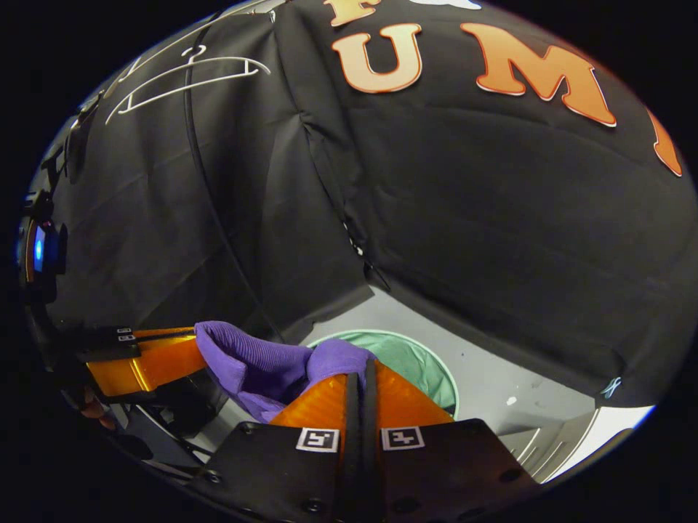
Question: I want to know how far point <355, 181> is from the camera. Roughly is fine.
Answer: around 85 cm

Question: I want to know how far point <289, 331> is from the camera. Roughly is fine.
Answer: around 95 cm

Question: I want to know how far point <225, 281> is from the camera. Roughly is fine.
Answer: around 80 cm

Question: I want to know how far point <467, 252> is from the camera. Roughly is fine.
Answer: around 66 cm

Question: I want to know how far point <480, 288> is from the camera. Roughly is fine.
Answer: around 69 cm

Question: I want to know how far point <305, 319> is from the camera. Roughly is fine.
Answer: around 101 cm

